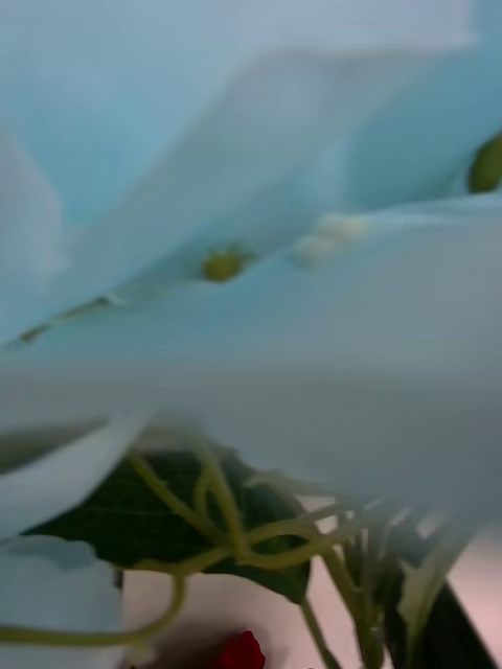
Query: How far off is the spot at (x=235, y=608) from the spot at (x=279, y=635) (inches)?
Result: 1.0 inches.
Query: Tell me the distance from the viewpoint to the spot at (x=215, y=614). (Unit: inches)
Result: 5.4 inches.
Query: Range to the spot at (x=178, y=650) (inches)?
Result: 5.4 inches.
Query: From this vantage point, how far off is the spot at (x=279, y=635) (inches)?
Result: 6.0 inches.
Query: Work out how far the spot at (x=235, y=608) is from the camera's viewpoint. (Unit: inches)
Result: 5.5 inches.
